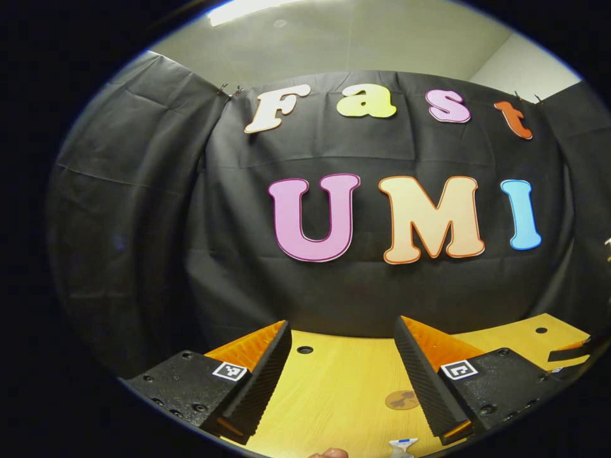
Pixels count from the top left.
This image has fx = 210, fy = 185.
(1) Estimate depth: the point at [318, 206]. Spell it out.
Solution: Sixty-four centimetres.
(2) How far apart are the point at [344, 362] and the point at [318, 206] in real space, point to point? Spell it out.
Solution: Fifty-five centimetres.
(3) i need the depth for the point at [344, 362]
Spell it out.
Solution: Forty-six centimetres.
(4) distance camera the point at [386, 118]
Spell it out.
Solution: Fifty-nine centimetres.
